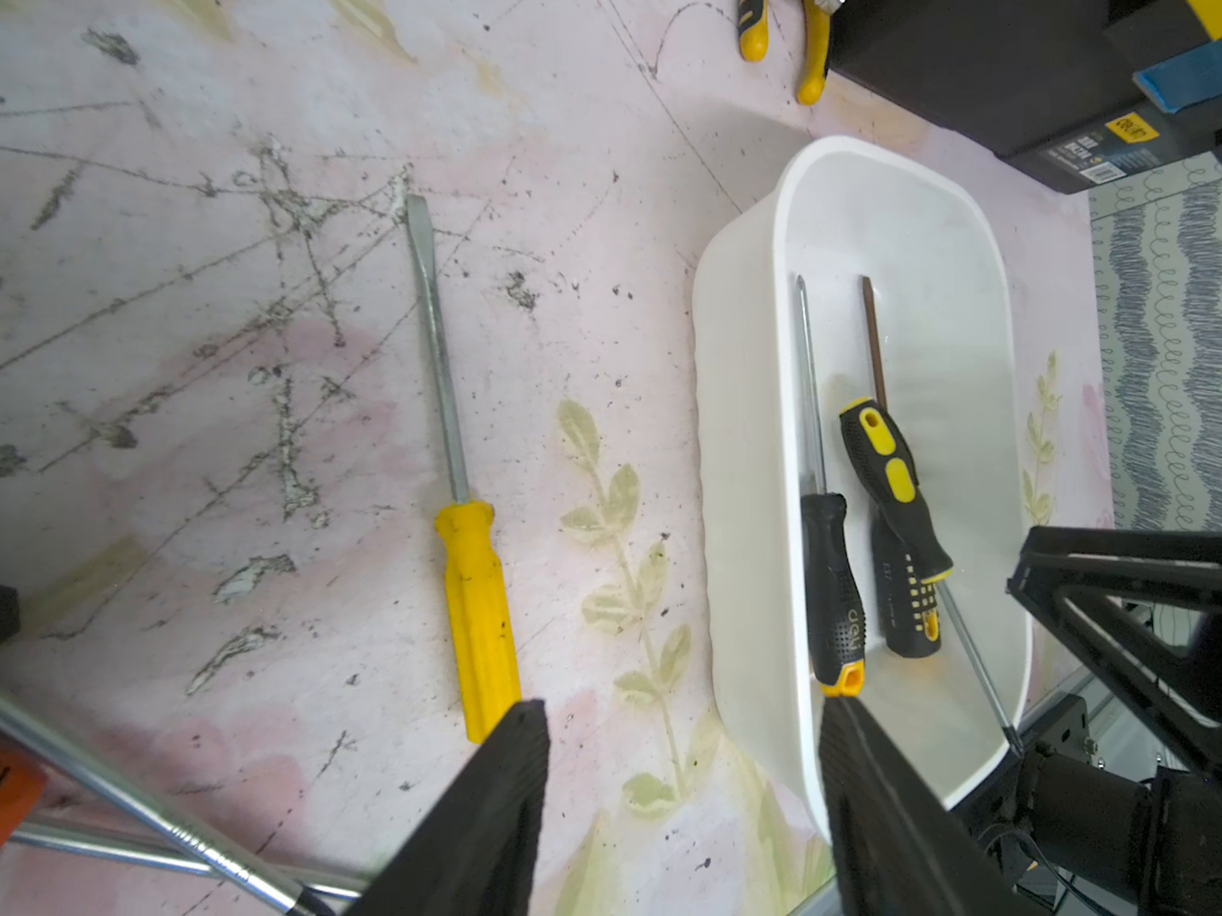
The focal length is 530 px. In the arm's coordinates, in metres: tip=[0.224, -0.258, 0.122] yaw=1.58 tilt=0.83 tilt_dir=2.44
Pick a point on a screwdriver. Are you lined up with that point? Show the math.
Screwdriver: at (475, 576)
Where the gripper would land if lowered vertically: (516, 630)
Error right in the image: about -0.014 m
Error up in the image: about 0.017 m
Image right, in the arm's axes = (cos(yaw), sin(yaw)) = (cos(1.58), sin(1.58)) = (-0.009, 1.000)
Image up, in the arm's axes = (-sin(yaw), cos(yaw)) = (-1.000, -0.009)
Move = error right * image right + error up * image up = -0.014 * (-0.009, 1.000) + 0.017 * (-1.000, -0.009) = (-0.017, -0.014) m
Goal = tip + move = (0.224, -0.258) + (-0.017, -0.014) = (0.207, -0.272) m
Length of the move = sqrt((-0.017)^2 + (-0.014)^2) = 0.022 m
Lined up (within 0.02 m)? 0.022 >= 0.02, so no
